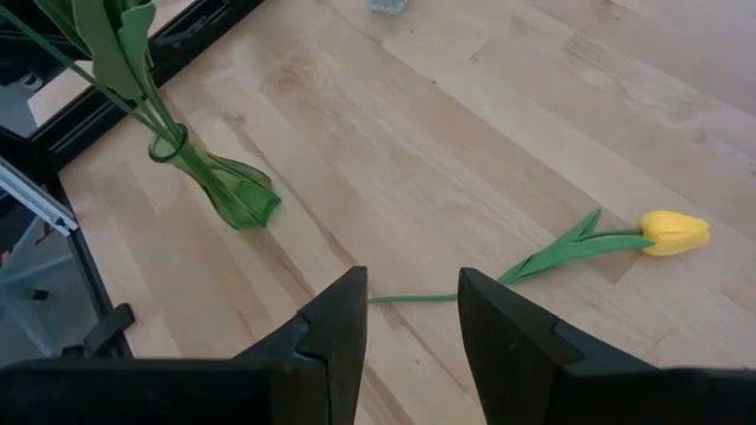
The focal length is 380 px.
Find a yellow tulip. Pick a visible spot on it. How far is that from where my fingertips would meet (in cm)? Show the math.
Where the fingertips would meet: pixel (416, 279), depth ≈ 10.9 cm
Yellow tulip: pixel (676, 230), depth ≈ 27.5 cm
Forward = object depth - fingertip depth = 27.5 - 10.9 = 16.6 cm
Right of the fingertips ≈ 20.6 cm
Down from the fingertips ≈ -0.7 cm
Distance = √(forward² + right² + down²) = √(16.6² + 20.6² + (-0.7)²) = 26.5 cm
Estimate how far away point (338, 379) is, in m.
0.06
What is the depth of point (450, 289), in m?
0.33
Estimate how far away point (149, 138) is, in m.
0.50
